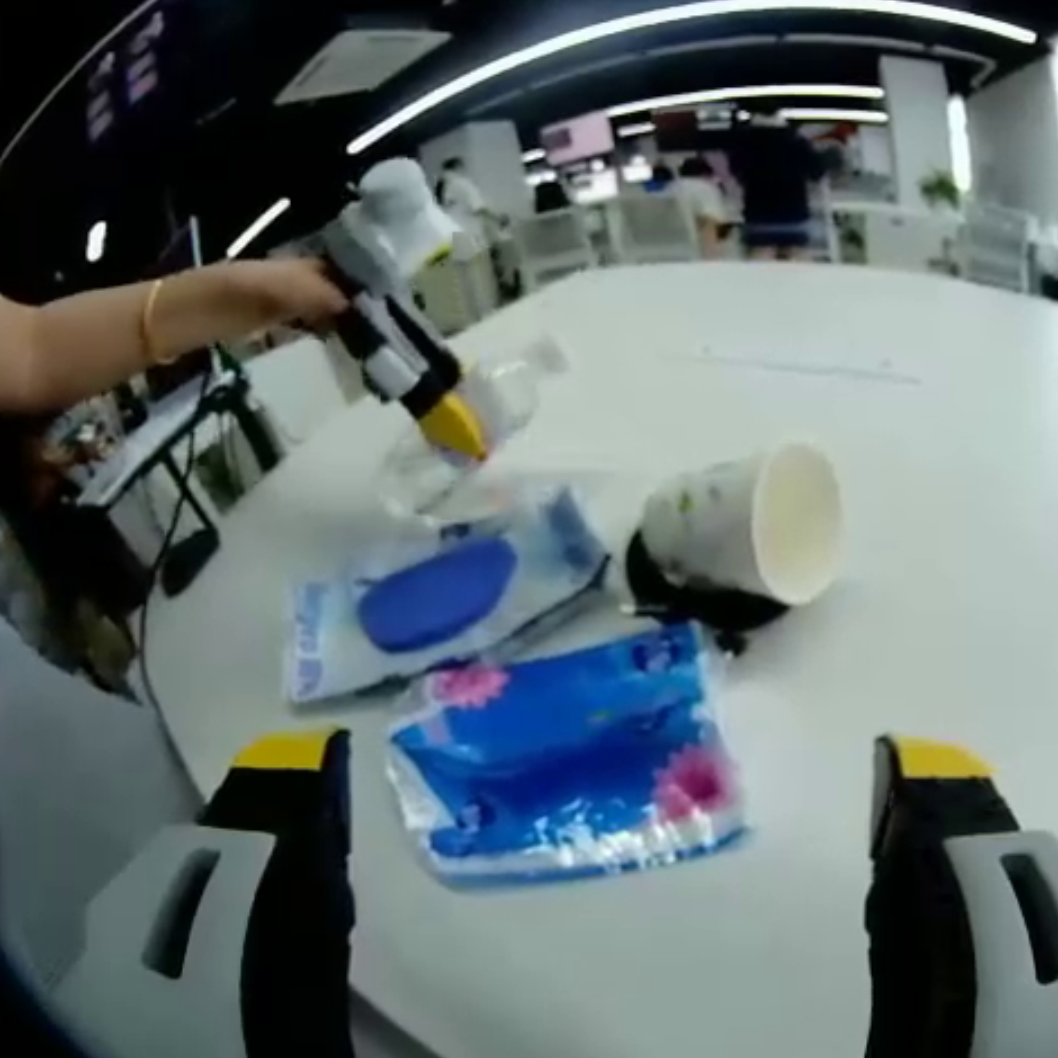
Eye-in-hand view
Operator: Trimming a strip off just one side edge, which side, left or right, would you crop to cut out the blue packet near (581, 761) but keep the white paper cup?
Robot: left
Operator: Which direction, left or right as seen by the camera, moves the blue packet near (581, 761) horizontally farther from the white paper cup?
Robot: left
Operator: After a quarter turn clockwise of the image, which of the white paper cup or the blue packet near (581, 761) lies closer to the right edge?
Robot: the white paper cup
Operator: Which side of the photo, bottom or top, should a crop start from so that the white paper cup disappears before the blue packet near (581, 761)?
Robot: top
